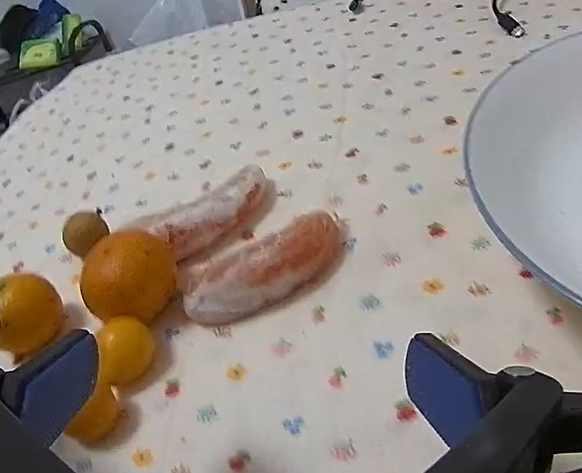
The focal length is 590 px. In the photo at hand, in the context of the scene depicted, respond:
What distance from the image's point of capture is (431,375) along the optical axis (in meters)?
0.116

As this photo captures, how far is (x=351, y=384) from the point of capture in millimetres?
195

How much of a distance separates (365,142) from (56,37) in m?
1.713

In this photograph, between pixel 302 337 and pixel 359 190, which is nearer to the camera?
pixel 302 337

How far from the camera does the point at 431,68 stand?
34.9cm

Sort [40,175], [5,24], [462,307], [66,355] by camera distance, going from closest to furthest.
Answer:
[66,355], [462,307], [40,175], [5,24]

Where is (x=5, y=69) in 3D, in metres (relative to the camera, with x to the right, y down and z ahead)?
(-0.961, -0.558, 1.780)

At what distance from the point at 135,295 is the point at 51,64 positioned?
1708mm

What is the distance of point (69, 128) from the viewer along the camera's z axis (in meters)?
0.447

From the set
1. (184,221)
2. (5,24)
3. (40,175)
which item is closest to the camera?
(184,221)

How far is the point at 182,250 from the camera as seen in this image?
0.265 m

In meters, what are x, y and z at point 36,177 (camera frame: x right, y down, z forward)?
(-0.181, -0.040, 0.394)

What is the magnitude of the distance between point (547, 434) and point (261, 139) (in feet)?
0.917

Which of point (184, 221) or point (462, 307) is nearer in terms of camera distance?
point (462, 307)

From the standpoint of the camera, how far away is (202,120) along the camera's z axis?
1.266 ft

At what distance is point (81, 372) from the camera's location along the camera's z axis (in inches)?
4.59

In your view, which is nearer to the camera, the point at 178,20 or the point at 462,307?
the point at 462,307

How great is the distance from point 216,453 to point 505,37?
1.018 feet

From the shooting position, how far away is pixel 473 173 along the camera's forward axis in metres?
0.199

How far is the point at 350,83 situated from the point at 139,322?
215 mm

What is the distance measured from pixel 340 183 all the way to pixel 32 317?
0.156 metres

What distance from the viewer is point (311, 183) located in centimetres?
29.1

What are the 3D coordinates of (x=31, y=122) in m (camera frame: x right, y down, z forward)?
(-0.233, -0.101, 0.490)
